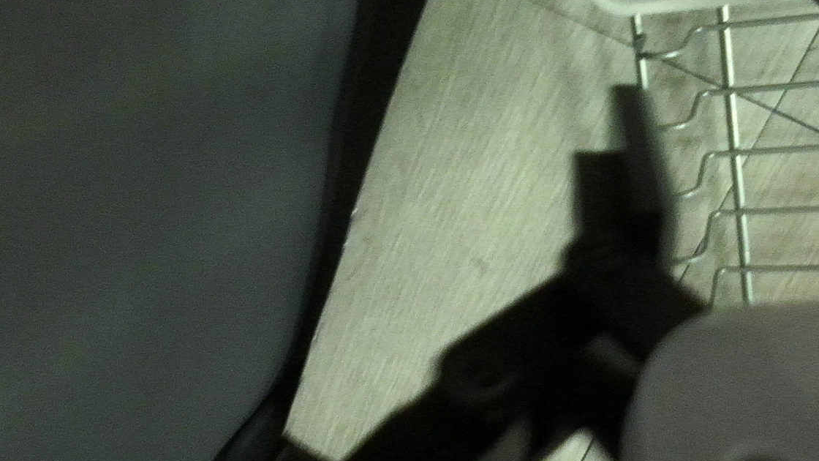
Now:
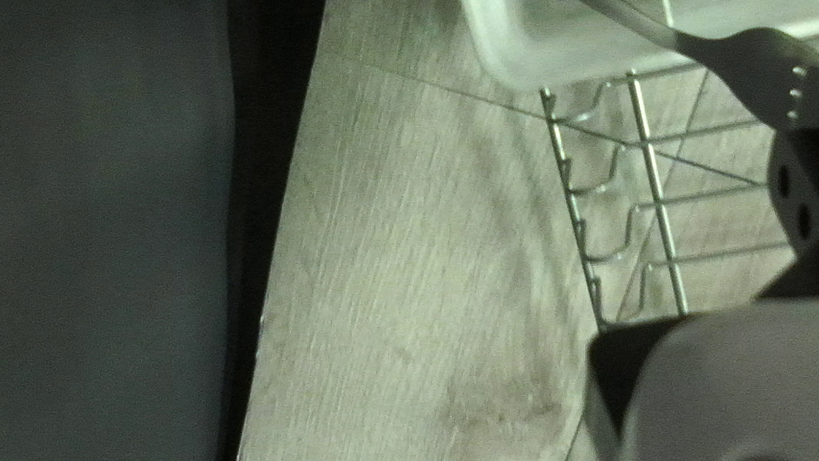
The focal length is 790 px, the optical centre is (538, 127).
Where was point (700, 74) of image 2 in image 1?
[813, 27]
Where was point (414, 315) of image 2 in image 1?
[496, 228]
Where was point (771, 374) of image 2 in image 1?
on the gripper
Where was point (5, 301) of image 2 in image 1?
[149, 147]
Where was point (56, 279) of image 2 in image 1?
[190, 137]
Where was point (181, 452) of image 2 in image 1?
[266, 323]
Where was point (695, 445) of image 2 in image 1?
on the gripper
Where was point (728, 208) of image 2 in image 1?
out of view
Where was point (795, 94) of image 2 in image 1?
moved
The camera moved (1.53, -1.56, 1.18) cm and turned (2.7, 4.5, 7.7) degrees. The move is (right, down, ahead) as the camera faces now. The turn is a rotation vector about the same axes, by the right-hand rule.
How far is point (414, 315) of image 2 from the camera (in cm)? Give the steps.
In image 1: (496, 228)
Lens distortion: small
Corrected for the turn = (496, 228) rotated by (-2.7, -4.5, -7.7) degrees = (450, 276)
Parallax in y = 276 − 315 = -39 px
Pixels from centre = 276 − 127 = 149 px
Depth = (focal length × move down − pixels from centre × move ahead) / parallax = (790 × (-1.56) − 149 × 1.18) / (-39) = (-1232.4 − 175.82) / (-39) = -1408.22 / (-39) = 36.1 cm
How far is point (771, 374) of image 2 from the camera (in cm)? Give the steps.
In image 1: it moves with the camera, so can't triangulate
Depth by eye ≈ 7.4 cm
